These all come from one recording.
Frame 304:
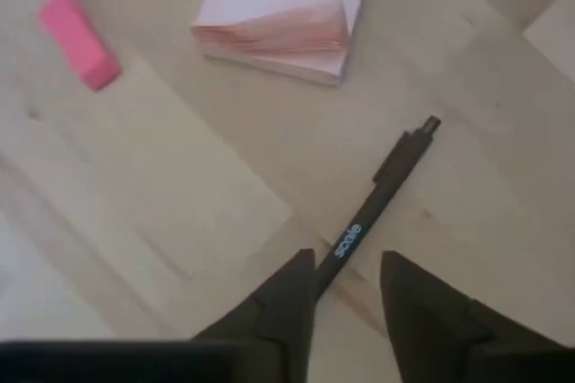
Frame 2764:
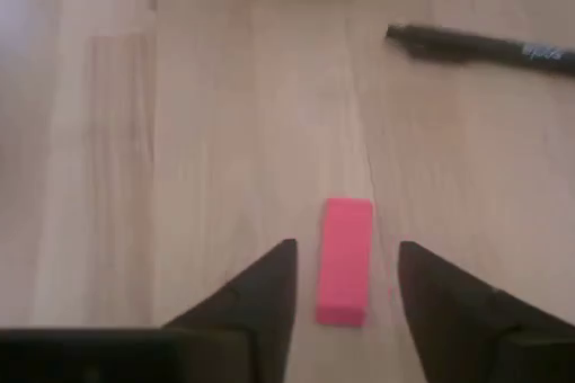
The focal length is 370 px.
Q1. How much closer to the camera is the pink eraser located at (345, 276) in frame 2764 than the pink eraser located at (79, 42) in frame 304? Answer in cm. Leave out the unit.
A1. 5.0

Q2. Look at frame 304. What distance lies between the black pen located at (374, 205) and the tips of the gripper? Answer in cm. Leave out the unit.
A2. 7.8

